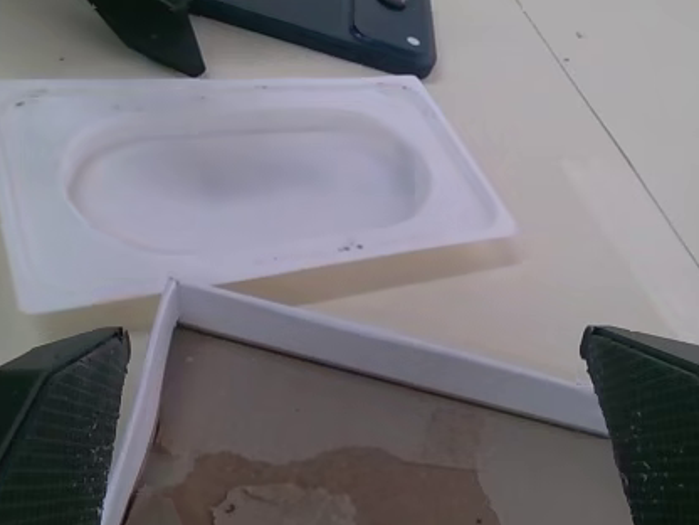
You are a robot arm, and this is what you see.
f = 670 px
- Please report the distance between the lens and the point at [609, 350]. No need to be exact.
- That's 10 cm.
- What depth would a depth sensor at the camera report for the point at [462, 162]? No need to be exact.
- Around 28 cm.
- which one closer to camera, the point at [425, 315] or the point at [308, 78]?
- The point at [425, 315] is closer to the camera.
- If you stretched a string from the point at [506, 259] straight to the point at [425, 315], how long would it be? No need to be exact.
- About 5 cm, straight-line.
- Which one's further back, the point at [348, 164] or the point at [446, 318]?
- The point at [348, 164] is deeper.
- what is distance of the point at [506, 259] to the camera
No need to be exact.
- About 25 cm.
